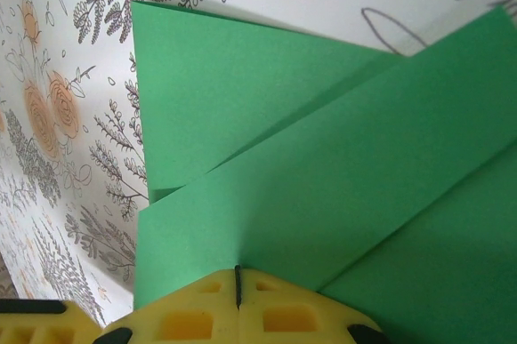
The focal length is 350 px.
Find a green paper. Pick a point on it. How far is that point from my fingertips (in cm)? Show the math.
Where the fingertips would meet: at (239, 285), depth ≈ 9.3 cm
Green paper: at (296, 207), depth ≈ 7.0 cm
Forward = object depth - fingertip depth = 7.0 - 9.3 = -2.3 cm
Right of the fingertips ≈ 1.1 cm
Down from the fingertips ≈ -2.5 cm
Distance = sqrt(forward^2 + right^2 + down^2) = sqrt((-2.3)^2 + 1.1^2 + (-2.5)^2) = 3.6 cm
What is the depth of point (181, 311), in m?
0.07
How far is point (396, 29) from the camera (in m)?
0.05
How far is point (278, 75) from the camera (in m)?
0.06
